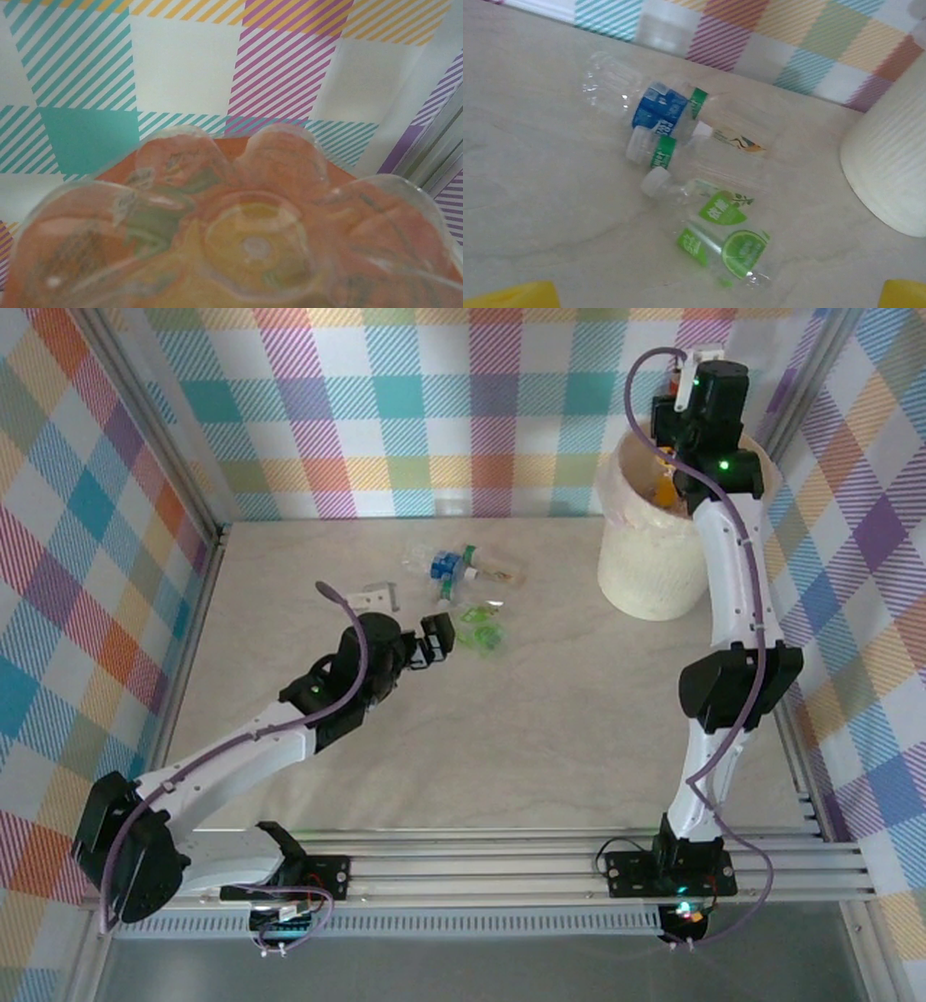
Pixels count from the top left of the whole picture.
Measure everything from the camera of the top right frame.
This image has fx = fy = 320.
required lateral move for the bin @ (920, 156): right
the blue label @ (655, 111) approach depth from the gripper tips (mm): 286
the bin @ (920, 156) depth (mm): 415
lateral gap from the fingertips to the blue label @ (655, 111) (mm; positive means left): 67
